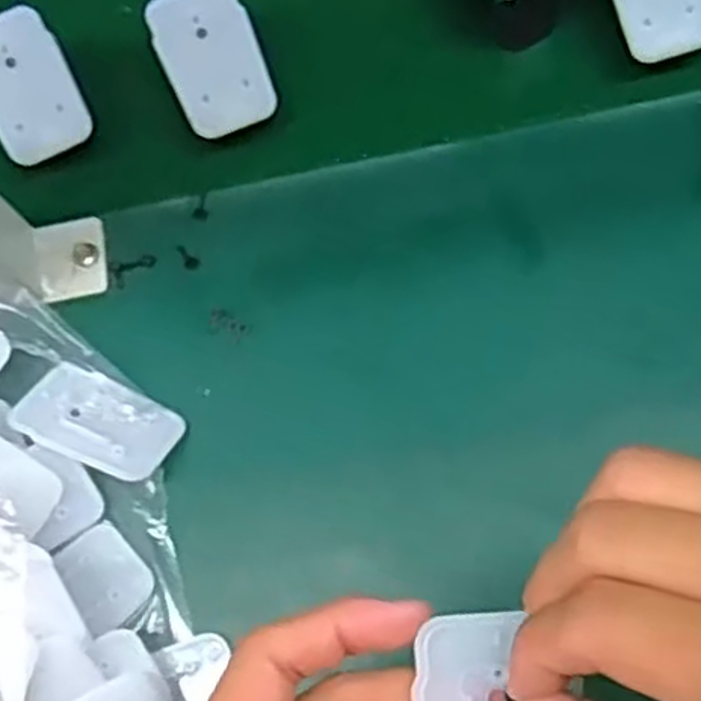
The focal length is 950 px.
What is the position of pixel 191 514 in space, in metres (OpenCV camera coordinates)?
(-0.071, 0.074, 0.432)

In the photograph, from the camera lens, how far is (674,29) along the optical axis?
45.7 cm

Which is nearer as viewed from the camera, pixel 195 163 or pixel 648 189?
pixel 648 189

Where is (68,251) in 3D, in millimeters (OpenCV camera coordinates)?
(-134, -46, 479)

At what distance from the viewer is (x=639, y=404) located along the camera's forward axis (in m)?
0.412

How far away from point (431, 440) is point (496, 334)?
5.6 cm

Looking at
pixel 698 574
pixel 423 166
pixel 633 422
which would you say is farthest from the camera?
pixel 423 166

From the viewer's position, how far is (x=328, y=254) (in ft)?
1.491

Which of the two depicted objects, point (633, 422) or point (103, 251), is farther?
point (103, 251)

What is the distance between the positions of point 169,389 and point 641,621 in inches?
11.76

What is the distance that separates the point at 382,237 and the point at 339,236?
0.021 m

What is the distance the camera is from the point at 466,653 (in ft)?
0.795

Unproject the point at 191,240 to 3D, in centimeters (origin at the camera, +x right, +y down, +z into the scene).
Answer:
(-7.6, -5.2, 47.3)

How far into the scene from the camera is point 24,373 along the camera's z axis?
44.9 cm

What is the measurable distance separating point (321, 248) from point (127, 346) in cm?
10.1

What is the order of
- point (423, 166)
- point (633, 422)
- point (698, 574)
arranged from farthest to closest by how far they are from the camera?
1. point (423, 166)
2. point (633, 422)
3. point (698, 574)

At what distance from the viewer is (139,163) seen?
1.638 feet

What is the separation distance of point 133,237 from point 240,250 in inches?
2.15

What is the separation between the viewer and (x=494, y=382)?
42.6cm

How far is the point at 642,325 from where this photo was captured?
42.0 centimetres

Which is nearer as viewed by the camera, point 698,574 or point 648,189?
point 698,574

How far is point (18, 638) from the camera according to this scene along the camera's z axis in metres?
0.379

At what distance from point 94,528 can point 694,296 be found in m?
0.288
